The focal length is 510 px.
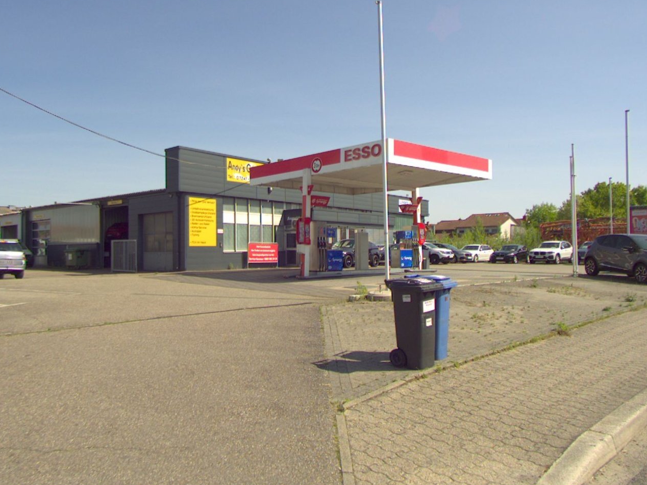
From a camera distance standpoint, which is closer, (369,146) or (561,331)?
(561,331)

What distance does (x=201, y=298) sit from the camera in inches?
467

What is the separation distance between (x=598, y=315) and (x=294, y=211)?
74.6 ft

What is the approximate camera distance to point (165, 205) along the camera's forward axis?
85.1ft

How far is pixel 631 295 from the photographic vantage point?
12550 millimetres

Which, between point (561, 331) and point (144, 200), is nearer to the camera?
point (561, 331)

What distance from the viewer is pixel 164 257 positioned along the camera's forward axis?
2649cm

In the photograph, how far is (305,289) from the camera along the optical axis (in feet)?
49.2

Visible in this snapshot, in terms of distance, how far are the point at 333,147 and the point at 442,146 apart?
13.5 ft

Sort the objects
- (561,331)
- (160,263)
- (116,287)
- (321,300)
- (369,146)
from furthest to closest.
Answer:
(160,263)
(369,146)
(116,287)
(321,300)
(561,331)

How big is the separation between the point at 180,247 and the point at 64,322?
17.2 metres

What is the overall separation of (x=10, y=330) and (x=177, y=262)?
17.9 m

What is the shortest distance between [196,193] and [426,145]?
12.0 meters

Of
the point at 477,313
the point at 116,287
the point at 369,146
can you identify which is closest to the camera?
the point at 477,313

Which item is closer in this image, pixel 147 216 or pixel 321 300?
pixel 321 300

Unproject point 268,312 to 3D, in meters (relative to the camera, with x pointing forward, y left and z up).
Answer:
(9.46, 1.04, -1.27)

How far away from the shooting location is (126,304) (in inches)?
419

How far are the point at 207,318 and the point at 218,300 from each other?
2907 millimetres

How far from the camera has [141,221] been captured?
27.5 meters

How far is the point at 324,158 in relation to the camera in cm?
1990

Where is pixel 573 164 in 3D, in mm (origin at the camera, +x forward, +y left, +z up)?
(19569, -8876, 2705)

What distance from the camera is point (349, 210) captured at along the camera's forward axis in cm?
3353

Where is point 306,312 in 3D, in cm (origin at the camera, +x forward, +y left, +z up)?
(955, 34, -127)
